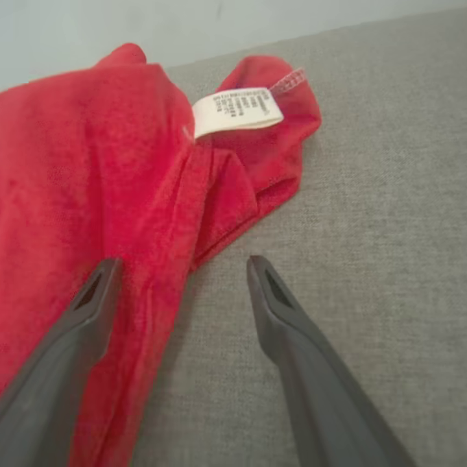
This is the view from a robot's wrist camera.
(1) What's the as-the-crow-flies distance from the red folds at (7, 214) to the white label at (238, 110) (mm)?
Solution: About 90 millimetres
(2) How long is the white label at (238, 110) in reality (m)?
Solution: About 0.033 metres
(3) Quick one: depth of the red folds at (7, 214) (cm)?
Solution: About 10.5 centimetres
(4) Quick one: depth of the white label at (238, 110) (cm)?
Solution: About 11.9 centimetres
